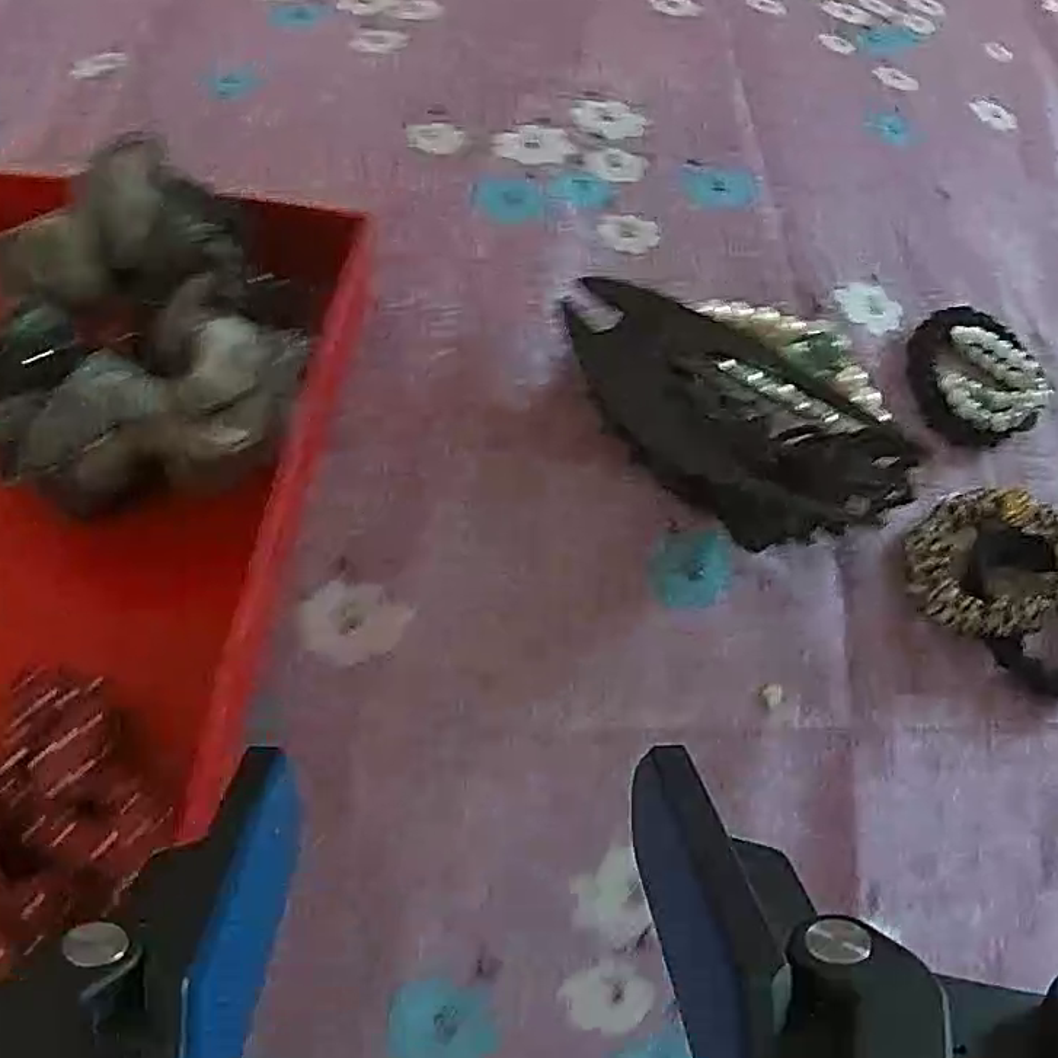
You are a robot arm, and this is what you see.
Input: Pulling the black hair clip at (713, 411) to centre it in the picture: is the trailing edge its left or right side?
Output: right
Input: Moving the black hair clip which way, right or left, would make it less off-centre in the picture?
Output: left
